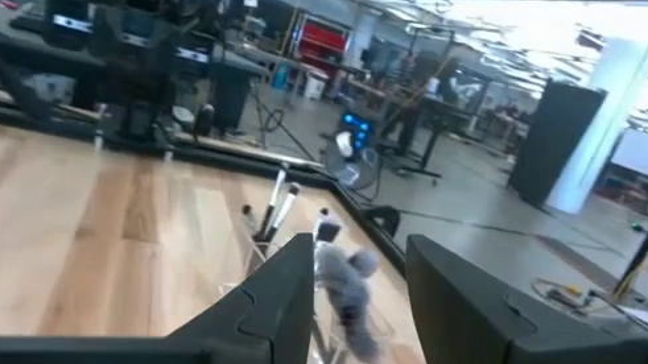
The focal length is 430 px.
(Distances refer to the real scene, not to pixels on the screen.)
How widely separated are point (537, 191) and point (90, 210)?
16.992ft

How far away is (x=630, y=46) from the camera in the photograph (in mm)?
4313

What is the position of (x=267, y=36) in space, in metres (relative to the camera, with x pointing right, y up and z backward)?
(-0.640, 1.643, -4.785)

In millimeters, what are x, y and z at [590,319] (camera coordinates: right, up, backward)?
(1695, -877, -2733)

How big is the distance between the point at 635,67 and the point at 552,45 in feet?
2.685

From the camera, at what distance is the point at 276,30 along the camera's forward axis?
4.771 m

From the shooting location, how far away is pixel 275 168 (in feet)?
2.640

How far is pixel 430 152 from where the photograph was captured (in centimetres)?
497.0

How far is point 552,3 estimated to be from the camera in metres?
4.461

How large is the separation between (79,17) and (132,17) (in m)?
0.061

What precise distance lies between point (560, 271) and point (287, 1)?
378.0cm

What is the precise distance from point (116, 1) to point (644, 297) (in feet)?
13.212

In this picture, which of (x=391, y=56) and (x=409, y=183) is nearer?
(x=409, y=183)

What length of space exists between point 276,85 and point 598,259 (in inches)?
144.88

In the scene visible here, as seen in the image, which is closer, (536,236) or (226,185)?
(226,185)

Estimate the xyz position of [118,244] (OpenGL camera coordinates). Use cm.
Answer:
(-20.8, -6.3, -43.0)

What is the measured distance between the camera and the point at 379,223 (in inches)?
27.77

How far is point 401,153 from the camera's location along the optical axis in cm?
470.2

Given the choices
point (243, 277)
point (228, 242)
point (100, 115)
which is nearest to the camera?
point (243, 277)

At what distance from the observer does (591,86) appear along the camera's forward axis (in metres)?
4.553

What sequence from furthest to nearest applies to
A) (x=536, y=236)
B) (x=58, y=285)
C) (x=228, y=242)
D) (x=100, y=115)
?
(x=536, y=236), (x=100, y=115), (x=228, y=242), (x=58, y=285)

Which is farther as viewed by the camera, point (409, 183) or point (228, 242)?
point (409, 183)

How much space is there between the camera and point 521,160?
4933 millimetres
